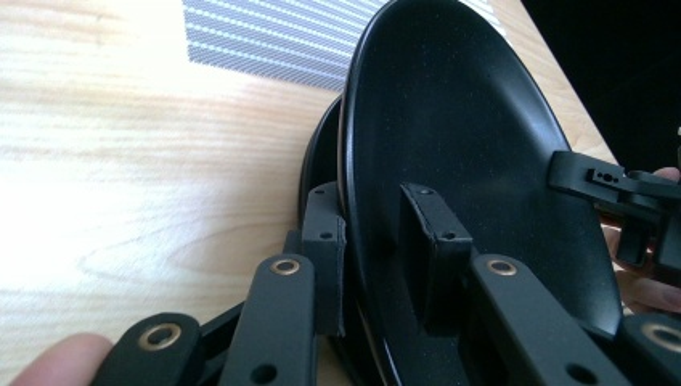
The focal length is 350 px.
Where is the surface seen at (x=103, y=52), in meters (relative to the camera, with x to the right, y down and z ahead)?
(-0.106, -0.063, 0.155)

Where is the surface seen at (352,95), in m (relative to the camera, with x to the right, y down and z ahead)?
(0.003, -0.027, 0.098)

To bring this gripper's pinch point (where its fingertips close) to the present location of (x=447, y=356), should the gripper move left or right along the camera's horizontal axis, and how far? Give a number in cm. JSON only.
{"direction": "right", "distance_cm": 2.7}

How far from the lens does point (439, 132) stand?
175mm

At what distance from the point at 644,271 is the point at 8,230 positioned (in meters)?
0.329

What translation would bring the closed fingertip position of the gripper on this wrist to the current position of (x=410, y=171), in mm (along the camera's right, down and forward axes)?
(21, -17, 37)

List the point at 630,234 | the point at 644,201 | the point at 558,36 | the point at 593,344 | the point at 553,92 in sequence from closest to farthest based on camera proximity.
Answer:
1. the point at 593,344
2. the point at 644,201
3. the point at 630,234
4. the point at 553,92
5. the point at 558,36

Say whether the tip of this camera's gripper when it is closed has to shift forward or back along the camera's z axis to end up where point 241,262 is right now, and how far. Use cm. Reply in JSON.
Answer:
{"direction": "forward", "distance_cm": 3.5}

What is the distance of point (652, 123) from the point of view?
3.404ft

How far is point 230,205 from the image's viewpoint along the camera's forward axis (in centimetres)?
15.6

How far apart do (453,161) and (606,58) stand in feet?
4.176

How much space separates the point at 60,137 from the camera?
0.429ft

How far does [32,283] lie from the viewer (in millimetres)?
109

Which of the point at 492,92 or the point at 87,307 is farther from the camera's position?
the point at 492,92

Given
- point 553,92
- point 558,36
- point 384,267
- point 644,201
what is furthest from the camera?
point 558,36

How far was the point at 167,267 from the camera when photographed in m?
0.132

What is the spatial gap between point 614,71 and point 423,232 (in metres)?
1.369

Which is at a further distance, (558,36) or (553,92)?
(558,36)

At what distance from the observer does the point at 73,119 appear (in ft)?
0.444

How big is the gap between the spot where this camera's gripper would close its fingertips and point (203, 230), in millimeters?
74

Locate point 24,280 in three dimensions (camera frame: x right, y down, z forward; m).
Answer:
(-0.099, 0.027, 0.108)

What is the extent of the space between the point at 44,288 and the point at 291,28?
199mm

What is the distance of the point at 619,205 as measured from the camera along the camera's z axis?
211 millimetres

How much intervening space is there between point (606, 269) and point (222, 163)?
225mm

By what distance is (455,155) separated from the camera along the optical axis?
179 mm

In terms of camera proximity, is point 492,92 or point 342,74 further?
point 342,74

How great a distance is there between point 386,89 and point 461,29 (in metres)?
0.075
